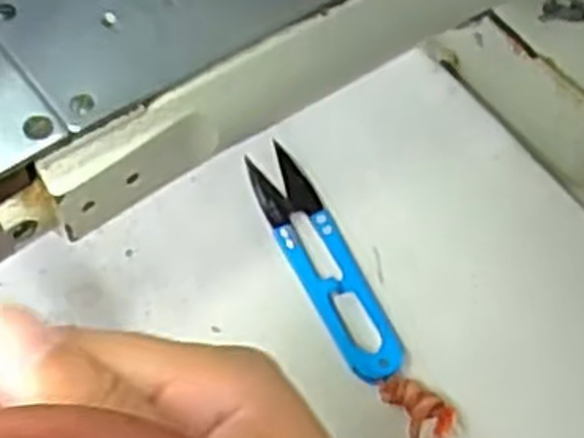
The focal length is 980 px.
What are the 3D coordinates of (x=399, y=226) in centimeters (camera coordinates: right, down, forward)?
(4.0, 0.3, 36.2)

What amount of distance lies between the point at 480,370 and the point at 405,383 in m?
0.031

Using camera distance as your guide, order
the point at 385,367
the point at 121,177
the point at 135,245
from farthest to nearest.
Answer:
the point at 135,245, the point at 385,367, the point at 121,177

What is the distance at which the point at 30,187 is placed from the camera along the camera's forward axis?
8.97 inches

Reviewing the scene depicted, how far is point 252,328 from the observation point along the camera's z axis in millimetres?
342

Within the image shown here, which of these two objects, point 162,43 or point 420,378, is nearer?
point 162,43

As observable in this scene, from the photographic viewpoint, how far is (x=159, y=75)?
9.02 inches

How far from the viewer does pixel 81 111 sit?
0.223m

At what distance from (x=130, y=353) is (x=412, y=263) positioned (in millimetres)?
159

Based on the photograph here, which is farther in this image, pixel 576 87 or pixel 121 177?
pixel 576 87

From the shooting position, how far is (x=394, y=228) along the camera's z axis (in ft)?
1.186

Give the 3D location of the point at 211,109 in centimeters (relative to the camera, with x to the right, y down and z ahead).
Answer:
(-2.0, -2.7, 23.9)

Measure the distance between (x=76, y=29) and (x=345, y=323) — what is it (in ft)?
0.497

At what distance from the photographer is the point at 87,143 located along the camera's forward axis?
0.224 metres

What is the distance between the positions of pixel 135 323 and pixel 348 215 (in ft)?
0.288

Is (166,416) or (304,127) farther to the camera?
(304,127)

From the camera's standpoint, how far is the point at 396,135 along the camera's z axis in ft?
1.244

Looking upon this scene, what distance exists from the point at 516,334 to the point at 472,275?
0.087 feet

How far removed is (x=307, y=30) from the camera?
242 millimetres

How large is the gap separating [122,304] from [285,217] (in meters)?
0.067

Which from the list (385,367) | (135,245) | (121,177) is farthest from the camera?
(135,245)

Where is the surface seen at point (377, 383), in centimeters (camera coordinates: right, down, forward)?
(2.9, 5.6, 32.7)

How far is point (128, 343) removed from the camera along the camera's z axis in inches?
8.66
